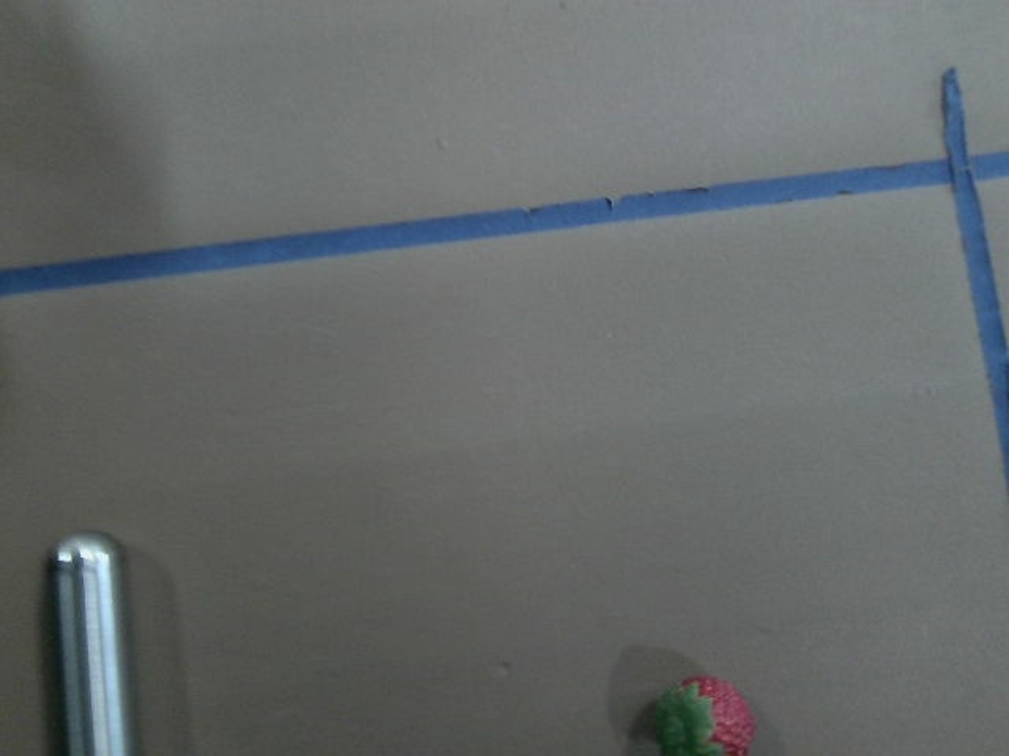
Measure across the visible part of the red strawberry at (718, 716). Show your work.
Physical size ≈ 3.1 cm
Opposite edges: (658, 716), (752, 716)
Apparent size = 752 - 658 = 94 px
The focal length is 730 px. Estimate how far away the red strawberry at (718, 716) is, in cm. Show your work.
Distance from the camera = focal length * physical size / apparent size = 730 * 3.1 / 94 = 24.1 cm
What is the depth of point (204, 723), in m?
0.253
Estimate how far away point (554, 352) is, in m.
0.268
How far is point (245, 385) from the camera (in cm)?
26.4
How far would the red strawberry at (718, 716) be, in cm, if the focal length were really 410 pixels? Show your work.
Distance from the camera = focal length * physical size / apparent size = 410 * 3.1 / 94 = 13.5 cm
